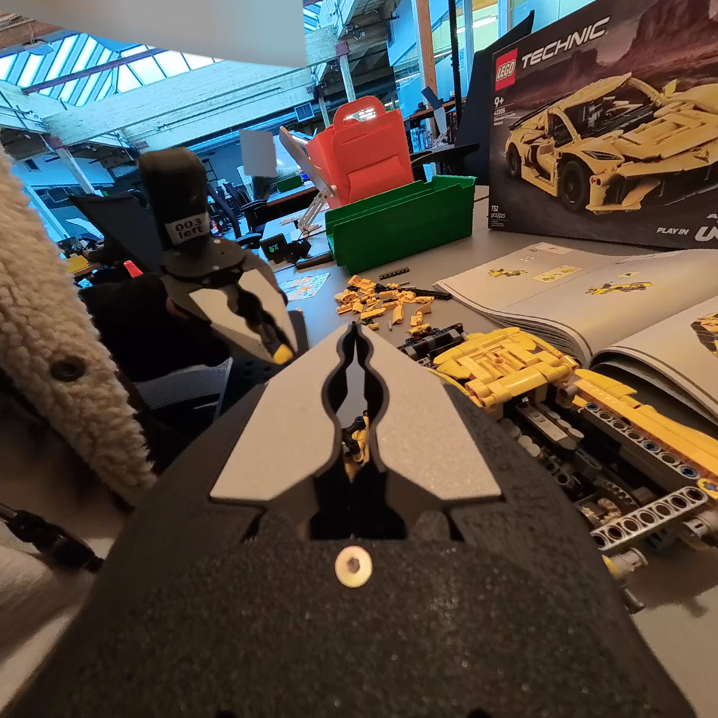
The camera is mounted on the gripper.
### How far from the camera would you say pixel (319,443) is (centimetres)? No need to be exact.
8 cm from the camera.

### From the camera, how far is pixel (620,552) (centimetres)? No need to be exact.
I'd estimate 13 cm.

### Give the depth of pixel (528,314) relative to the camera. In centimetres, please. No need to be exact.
The depth is 31 cm.

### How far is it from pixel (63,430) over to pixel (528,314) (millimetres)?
It comes to 390 mm.

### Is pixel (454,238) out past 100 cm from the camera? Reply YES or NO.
NO

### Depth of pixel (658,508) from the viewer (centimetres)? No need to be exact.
Approximately 13 cm.

